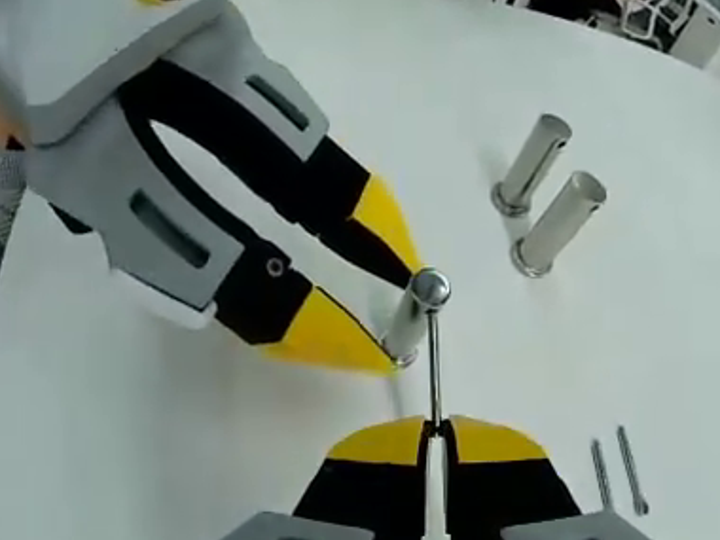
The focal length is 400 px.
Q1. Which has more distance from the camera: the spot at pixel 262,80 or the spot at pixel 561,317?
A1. the spot at pixel 561,317

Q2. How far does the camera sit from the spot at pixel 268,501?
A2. 0.139 m

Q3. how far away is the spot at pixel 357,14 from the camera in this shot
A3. 0.341 m

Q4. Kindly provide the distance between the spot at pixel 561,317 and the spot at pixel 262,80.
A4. 0.183 m

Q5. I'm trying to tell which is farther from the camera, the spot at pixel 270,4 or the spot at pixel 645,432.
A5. the spot at pixel 270,4

